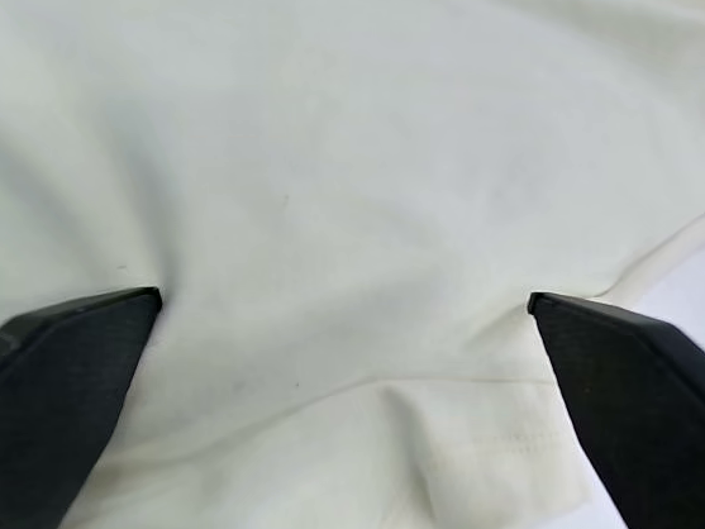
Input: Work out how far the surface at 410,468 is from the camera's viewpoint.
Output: ~9.0 cm
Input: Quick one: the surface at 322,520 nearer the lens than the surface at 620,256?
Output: Yep
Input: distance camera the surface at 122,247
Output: ~9.2 cm
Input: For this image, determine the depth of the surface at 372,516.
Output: ~8.6 cm
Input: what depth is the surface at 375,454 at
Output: ~9.0 cm
